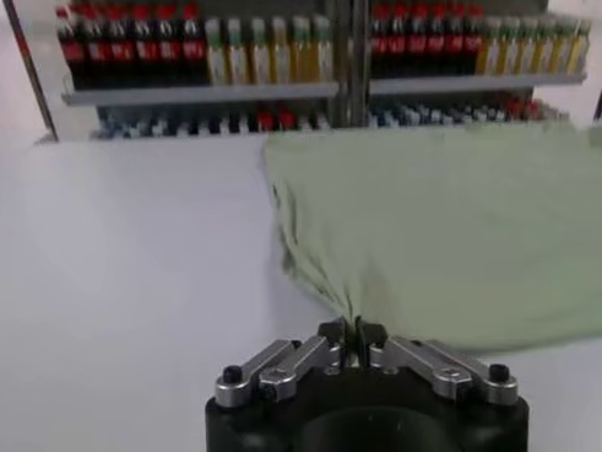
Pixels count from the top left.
Which would the camera see as farther away: the point at (88,166) or the point at (126,344)? Answer in a sentence. The point at (88,166) is deeper.
From the camera, how far is the point at (450,302), in m? No need to be exact. Tell me briefly. Roughly 0.29 meters.
What's the depth of the point at (444,49) in this frame, in m? No need to be exact. Answer in a sentence. The depth is 1.40 meters.
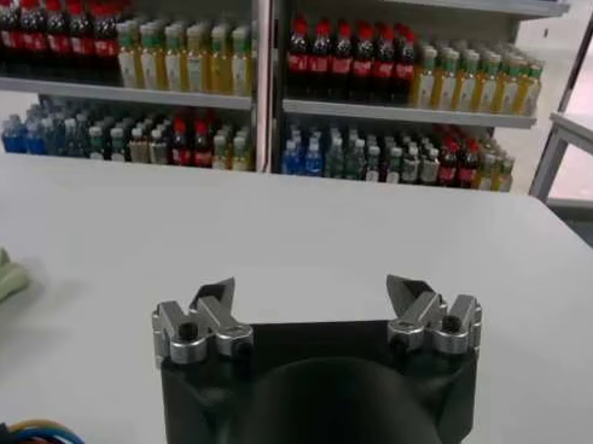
Which would the camera see as farther away: the point at (332,130) or the point at (193,175)? Answer in a sentence. The point at (332,130) is deeper.
From the camera, how far is the point at (350,193), in m? No need to be exact. Tell me briefly. Roughly 0.57 meters.
What's the depth of the point at (354,262) in this frame, in m? No need to be exact. Answer in a sentence. The depth is 0.42 meters.
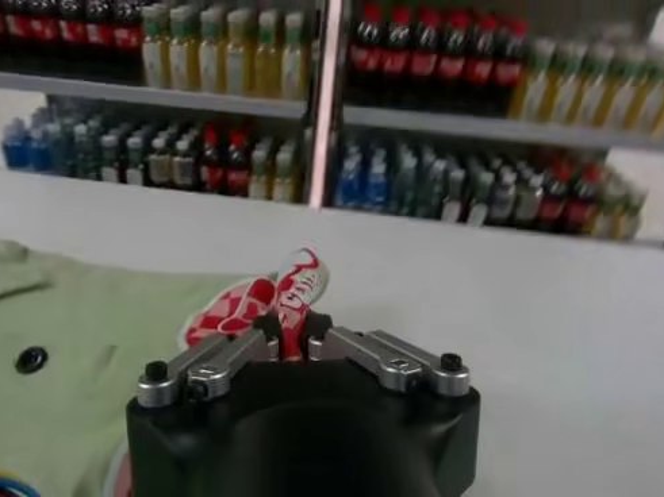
Which would the camera see as farther away: the point at (58,320) or the point at (198,389)? Answer in a sentence. The point at (58,320) is deeper.
From the camera, how far is the point at (593,112), in m? No need to be exact. Tell me briefly. Roughly 1.17 meters.
What's the depth of the point at (250,185) in this frame, in m? No need to be exact. Answer in a sentence. The depth is 1.27 meters.
